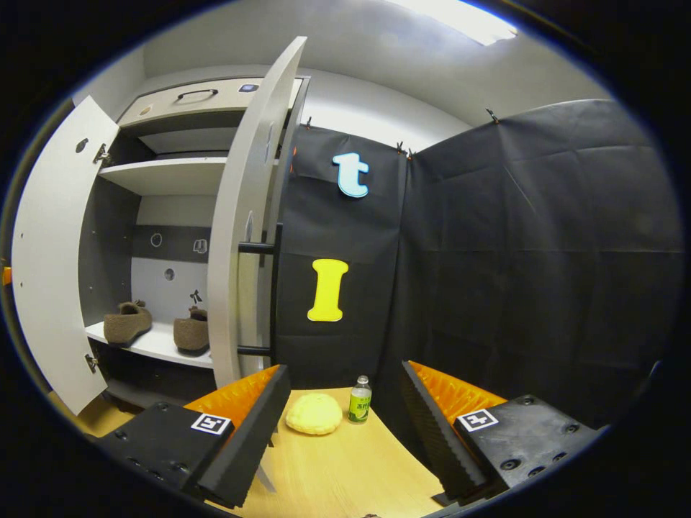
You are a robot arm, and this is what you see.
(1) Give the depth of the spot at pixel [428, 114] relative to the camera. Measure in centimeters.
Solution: 146.5cm
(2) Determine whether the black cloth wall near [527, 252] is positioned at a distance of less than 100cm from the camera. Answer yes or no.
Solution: yes
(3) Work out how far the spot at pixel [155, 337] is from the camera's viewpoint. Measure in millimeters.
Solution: 373mm
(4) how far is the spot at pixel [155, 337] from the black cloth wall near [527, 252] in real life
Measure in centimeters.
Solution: 105.2cm
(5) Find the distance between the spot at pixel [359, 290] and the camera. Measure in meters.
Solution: 1.122m
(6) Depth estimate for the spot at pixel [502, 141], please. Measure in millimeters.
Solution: 590mm
